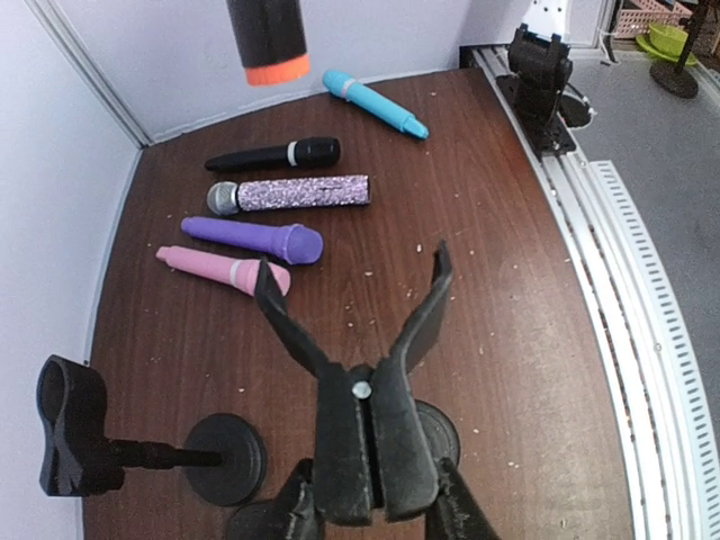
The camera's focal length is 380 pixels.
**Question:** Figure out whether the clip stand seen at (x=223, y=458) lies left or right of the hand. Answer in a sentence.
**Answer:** That's left.

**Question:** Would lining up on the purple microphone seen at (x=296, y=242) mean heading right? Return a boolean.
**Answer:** False

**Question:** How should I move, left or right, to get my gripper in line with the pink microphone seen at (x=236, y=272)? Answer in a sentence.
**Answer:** It's left for the pink microphone seen at (x=236, y=272).

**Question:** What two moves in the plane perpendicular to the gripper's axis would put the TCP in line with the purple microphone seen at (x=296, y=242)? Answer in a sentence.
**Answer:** It's 9.3cm to the left and 5.4cm down.

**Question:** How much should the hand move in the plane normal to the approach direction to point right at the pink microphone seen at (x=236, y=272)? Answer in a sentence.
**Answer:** Move 16.8cm to the left and 8.7cm down.

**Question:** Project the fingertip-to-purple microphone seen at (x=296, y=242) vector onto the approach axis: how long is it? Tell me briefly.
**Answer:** Something like 36.2cm.

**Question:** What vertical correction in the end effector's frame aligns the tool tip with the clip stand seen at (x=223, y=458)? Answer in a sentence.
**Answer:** Go 24.2cm down.

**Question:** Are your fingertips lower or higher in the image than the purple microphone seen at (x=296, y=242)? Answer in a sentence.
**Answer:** The fingertips are lower in the image.

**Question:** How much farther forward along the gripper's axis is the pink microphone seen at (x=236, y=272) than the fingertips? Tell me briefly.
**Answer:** Looks like 34.7cm.

